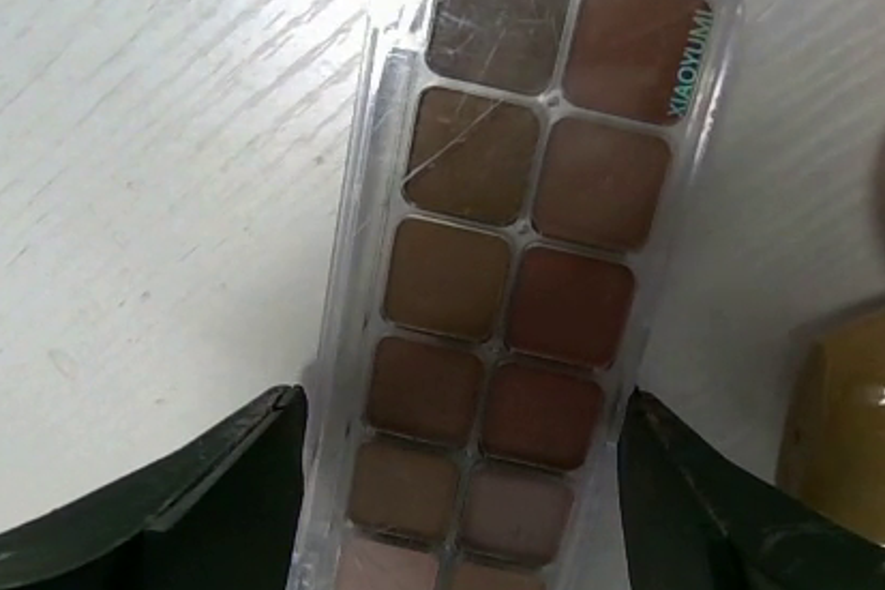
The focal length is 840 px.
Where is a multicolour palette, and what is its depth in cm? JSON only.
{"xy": [543, 89], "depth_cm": 12.9}
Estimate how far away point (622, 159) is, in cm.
13.2
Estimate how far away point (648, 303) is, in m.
0.14
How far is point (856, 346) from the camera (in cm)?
12.7
